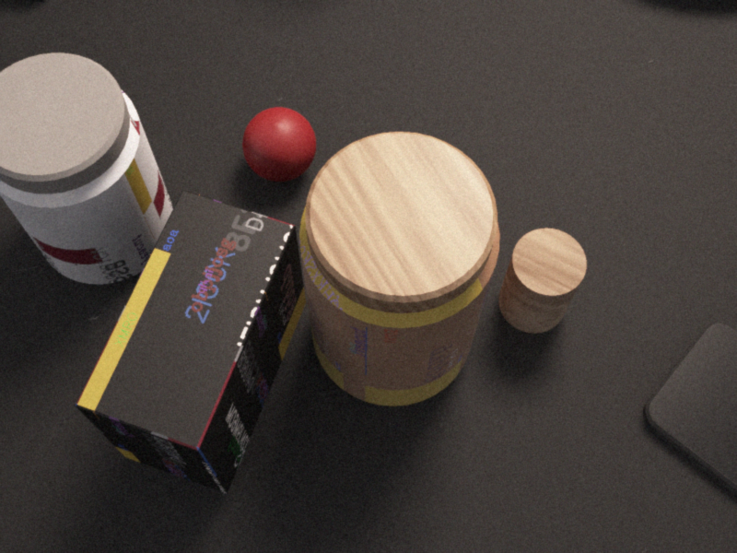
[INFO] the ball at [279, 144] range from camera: 494 mm
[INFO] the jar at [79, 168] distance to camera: 404 mm
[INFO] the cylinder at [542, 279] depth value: 449 mm
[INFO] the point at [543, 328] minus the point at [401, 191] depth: 114 mm
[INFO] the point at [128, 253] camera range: 476 mm
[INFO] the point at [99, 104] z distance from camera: 416 mm
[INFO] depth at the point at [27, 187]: 408 mm
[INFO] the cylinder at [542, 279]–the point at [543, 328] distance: 46 mm
